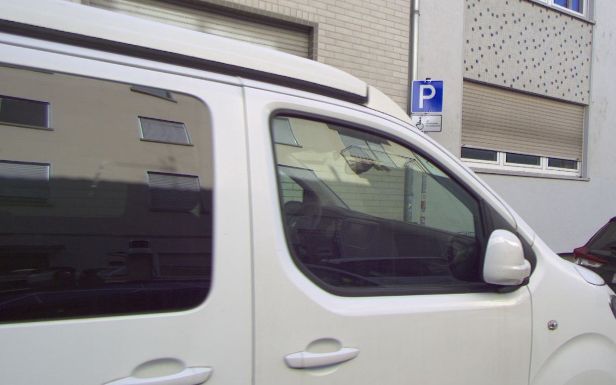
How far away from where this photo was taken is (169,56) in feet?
3.76

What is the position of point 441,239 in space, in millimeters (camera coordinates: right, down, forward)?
(501, 169, 1693)

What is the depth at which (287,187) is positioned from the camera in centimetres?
142

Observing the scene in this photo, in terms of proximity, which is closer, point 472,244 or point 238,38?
point 238,38

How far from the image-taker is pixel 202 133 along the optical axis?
135cm

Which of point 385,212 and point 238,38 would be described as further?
point 385,212

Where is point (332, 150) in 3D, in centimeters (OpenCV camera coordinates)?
(8, -13, 154)

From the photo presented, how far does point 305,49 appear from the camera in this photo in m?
1.40

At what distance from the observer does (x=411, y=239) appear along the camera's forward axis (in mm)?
1645

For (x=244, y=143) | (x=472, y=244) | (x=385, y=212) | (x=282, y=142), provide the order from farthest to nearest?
1. (x=472, y=244)
2. (x=385, y=212)
3. (x=282, y=142)
4. (x=244, y=143)

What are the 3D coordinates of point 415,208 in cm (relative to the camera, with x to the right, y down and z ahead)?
(39, 6, 163)

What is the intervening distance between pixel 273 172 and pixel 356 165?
31 cm

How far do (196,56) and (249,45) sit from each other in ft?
0.64

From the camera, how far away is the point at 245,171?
4.32 ft

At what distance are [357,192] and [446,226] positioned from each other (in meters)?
0.37

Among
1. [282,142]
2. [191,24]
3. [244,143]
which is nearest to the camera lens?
[244,143]

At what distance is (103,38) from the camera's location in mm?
1066

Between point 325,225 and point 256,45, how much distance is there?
1.87 ft

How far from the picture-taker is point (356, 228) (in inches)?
61.0

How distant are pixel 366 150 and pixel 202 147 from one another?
543 millimetres

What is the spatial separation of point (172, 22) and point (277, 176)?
49cm

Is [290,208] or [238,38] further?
[290,208]

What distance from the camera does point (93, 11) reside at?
43.1 inches
